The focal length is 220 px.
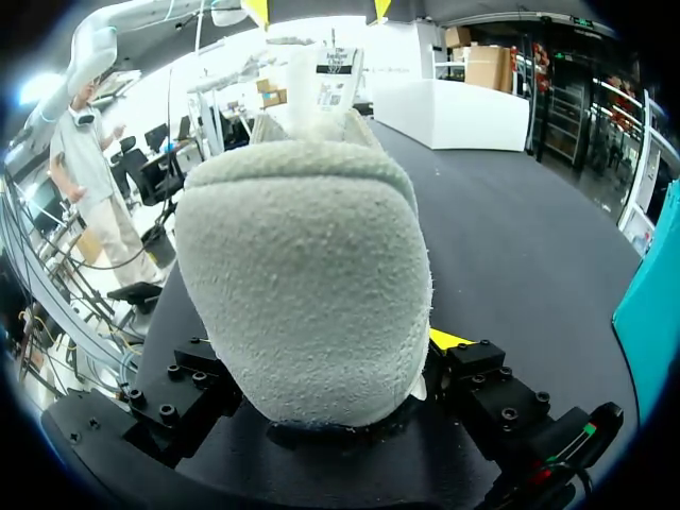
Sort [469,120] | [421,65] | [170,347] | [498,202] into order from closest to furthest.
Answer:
1. [170,347]
2. [498,202]
3. [469,120]
4. [421,65]

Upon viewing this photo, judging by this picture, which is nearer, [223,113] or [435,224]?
[435,224]

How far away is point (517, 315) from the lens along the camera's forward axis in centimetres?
11.9

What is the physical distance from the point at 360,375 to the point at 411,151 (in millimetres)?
407

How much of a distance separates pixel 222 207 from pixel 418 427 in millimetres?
124

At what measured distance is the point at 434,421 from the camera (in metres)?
0.083

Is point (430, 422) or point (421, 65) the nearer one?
point (430, 422)

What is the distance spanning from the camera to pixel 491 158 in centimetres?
34.7

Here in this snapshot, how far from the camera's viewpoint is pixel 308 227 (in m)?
0.045

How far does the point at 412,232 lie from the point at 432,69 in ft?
16.239

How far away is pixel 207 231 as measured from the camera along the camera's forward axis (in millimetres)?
45

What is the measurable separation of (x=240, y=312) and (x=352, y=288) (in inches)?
1.09

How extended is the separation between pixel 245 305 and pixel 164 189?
2261 mm

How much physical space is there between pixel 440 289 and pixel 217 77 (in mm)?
1941

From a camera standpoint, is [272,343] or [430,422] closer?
[272,343]

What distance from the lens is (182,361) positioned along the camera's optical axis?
0.203 ft

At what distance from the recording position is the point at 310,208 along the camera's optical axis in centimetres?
4.5

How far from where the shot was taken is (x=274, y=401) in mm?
55

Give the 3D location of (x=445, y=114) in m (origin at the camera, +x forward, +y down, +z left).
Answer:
(0.331, -0.255, -0.194)

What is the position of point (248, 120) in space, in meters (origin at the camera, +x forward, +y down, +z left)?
(3.484, -2.465, 1.772)

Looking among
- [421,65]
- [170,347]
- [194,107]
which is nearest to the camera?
[170,347]

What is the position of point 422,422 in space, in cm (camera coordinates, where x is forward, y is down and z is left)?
(8.4, 8.7, -4.1)

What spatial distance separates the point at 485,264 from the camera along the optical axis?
0.158 meters
